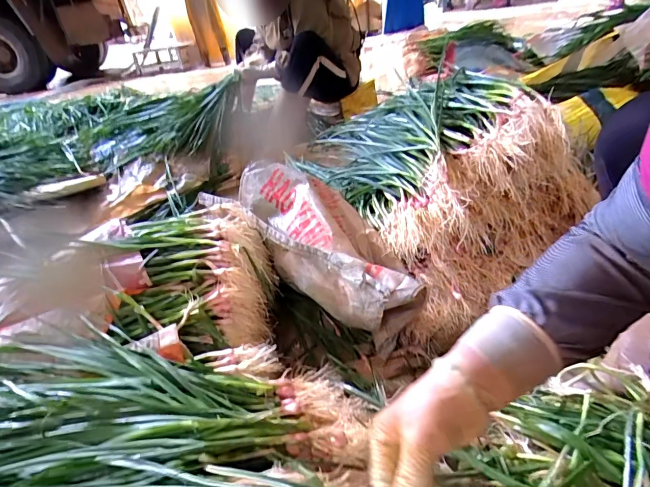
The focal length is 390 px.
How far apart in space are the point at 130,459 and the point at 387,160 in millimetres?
650

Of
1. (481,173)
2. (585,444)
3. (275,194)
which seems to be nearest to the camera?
(585,444)

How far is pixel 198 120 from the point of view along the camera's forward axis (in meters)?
1.587

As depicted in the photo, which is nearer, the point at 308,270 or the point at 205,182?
the point at 308,270

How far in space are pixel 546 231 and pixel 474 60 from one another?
5.570 ft

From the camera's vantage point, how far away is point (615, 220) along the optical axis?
30.8cm

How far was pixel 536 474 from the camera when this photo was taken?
43.2 centimetres

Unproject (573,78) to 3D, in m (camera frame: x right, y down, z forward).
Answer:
(1.106, -0.734, 1.734)

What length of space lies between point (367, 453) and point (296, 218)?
44.6cm

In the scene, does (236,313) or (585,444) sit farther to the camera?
(236,313)

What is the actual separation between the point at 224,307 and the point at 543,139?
1.846 feet

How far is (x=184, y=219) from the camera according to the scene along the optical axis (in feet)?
2.477

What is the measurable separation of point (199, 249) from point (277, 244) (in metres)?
0.142

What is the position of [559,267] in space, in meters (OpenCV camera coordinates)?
(0.199, 0.021, 0.331)

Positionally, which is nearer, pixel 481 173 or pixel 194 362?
pixel 194 362

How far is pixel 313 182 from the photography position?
2.623 ft

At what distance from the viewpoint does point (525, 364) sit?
30.9cm

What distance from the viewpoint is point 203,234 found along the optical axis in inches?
28.21

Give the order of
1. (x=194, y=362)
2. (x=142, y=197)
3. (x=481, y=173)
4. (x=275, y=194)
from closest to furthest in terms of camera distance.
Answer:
(x=194, y=362), (x=481, y=173), (x=275, y=194), (x=142, y=197)

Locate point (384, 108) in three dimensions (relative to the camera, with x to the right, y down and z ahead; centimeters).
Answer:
(13.9, -31.9, 92.0)

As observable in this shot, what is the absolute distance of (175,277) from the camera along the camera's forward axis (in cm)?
67.8

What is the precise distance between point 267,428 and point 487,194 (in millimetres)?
482

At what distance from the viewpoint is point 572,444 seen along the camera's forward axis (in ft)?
1.372
